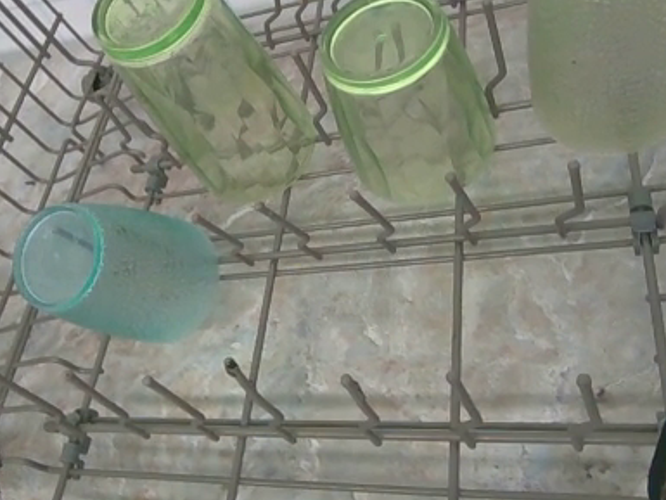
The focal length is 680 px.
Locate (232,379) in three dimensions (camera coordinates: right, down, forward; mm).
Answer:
(-60, 77, 409)

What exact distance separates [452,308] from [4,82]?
0.579m

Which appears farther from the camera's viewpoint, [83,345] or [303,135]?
[83,345]

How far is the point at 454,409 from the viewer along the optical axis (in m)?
0.324

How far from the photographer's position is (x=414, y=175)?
1.182ft

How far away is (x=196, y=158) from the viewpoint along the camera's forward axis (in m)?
0.382

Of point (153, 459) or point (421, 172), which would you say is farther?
point (153, 459)

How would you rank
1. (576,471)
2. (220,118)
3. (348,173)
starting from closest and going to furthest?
(576,471) → (220,118) → (348,173)

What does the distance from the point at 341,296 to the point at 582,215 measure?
0.144 m

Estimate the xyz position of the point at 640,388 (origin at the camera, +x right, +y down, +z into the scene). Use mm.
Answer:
(143, 64, 323)

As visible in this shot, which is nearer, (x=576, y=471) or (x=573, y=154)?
(x=576, y=471)

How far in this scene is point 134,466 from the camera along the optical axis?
402 millimetres

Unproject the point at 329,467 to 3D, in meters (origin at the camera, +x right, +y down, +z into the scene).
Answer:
(-0.002, 0.113, 0.359)

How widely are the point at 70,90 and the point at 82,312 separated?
0.401 meters

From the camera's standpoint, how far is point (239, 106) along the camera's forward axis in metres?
0.355

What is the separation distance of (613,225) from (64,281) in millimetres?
283

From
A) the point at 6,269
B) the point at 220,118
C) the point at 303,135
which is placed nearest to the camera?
the point at 220,118

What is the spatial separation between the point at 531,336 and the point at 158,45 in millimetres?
235

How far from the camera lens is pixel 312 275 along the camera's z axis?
42.6 cm

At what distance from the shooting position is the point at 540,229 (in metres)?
0.363

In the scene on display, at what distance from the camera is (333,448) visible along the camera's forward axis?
364mm

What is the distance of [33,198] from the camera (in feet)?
1.903

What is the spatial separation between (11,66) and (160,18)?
1.659 ft
